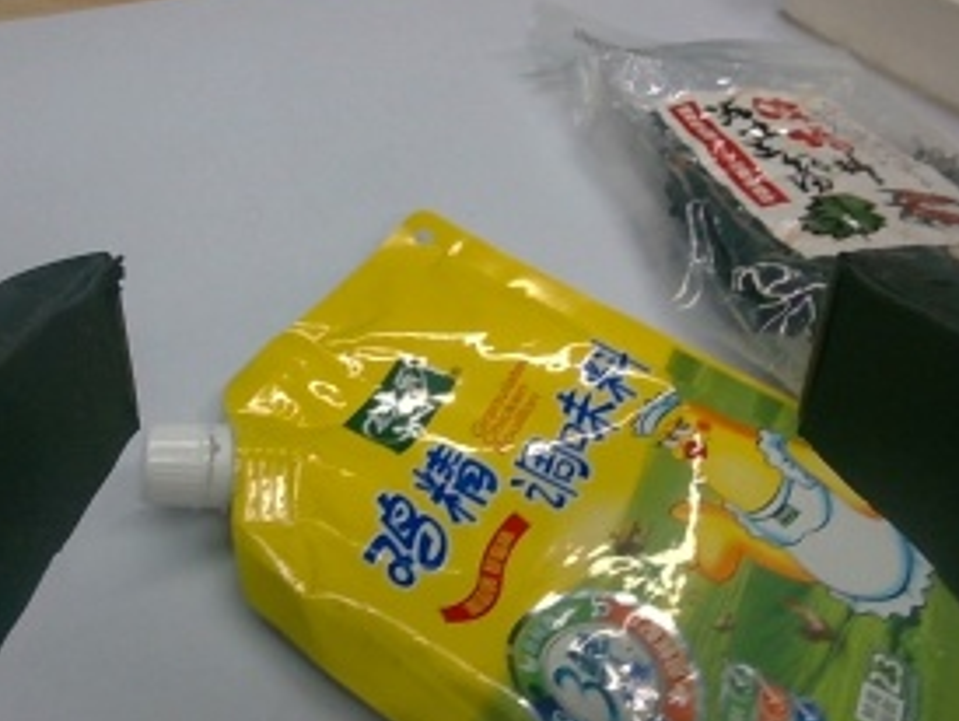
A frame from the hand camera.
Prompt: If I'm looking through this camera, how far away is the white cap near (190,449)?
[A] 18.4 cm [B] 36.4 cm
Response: A

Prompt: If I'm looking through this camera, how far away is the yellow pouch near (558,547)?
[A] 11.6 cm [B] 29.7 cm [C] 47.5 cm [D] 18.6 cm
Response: D

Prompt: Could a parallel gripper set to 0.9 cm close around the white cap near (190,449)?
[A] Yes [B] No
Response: B

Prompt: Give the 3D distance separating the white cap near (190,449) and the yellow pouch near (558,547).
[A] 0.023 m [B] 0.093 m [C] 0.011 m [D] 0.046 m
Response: B

